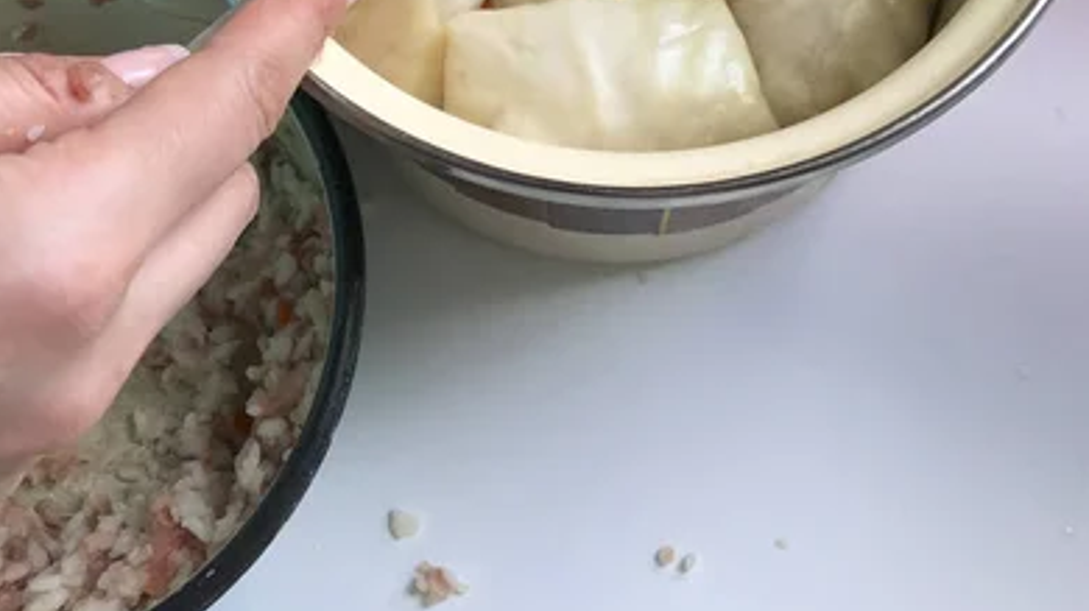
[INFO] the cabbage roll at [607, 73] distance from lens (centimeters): 72.5
